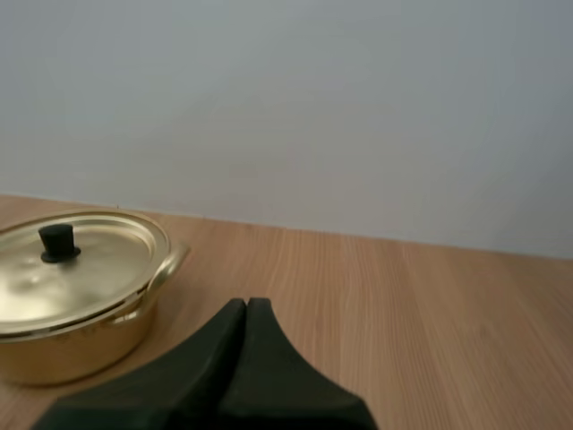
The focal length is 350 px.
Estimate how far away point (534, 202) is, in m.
0.444
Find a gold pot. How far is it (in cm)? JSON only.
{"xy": [78, 304], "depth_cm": 23.8}
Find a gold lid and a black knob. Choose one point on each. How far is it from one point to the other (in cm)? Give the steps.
Gold lid: pixel (47, 291), depth: about 24.4 cm
Black knob: pixel (56, 236), depth: about 26.4 cm
Gap across the image: about 3.8 cm
Depth gap = 26.4 - 24.4 = 2.0 cm
Total distance = sqrt(gap across the image^2 + depth gap^2) = sqrt(3.8^2 + 2.0^2) = 4.3 cm
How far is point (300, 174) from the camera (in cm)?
46.9
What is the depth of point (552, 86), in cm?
38.5
